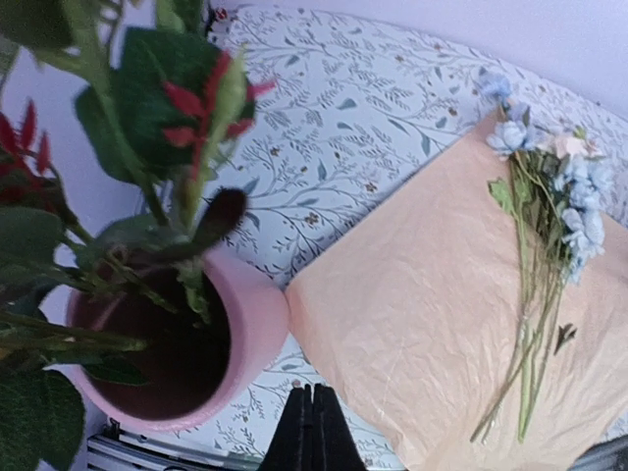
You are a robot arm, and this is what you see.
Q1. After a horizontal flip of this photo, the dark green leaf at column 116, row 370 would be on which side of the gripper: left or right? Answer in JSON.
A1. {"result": "right"}

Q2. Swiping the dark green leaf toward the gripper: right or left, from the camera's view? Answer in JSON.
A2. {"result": "right"}

